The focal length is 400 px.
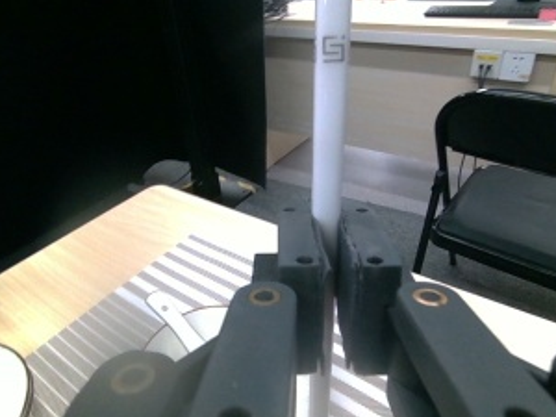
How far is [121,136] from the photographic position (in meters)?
1.633

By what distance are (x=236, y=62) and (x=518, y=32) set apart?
2.927 feet

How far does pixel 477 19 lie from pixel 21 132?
1.545 m

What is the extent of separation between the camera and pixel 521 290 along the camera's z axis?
1.267 meters

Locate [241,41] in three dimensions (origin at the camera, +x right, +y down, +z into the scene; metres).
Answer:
(-0.121, -0.563, 1.354)

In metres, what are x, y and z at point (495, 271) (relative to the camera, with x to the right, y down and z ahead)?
(0.736, 0.213, 1.338)

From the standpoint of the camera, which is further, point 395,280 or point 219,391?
point 395,280

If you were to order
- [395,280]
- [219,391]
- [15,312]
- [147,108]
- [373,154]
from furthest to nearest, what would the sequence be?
[373,154] → [147,108] → [15,312] → [395,280] → [219,391]

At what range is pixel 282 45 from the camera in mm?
1650

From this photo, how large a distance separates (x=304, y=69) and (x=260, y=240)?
125.6cm

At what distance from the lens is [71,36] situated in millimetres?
1339

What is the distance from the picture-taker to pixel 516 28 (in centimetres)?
117.4

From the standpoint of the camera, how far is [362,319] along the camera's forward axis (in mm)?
78

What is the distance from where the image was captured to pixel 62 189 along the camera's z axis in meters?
1.513

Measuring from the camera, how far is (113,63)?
1.494m

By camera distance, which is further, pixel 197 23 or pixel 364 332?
pixel 197 23

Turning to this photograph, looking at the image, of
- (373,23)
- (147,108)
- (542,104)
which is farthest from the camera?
(147,108)

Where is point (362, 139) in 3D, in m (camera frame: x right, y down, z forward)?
(0.354, -0.287, 1.679)

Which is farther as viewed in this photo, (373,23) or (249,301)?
(373,23)

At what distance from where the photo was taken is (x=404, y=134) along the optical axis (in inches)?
61.05

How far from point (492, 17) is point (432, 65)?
0.235 m

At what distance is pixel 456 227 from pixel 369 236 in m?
0.919

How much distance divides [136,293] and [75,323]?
72mm
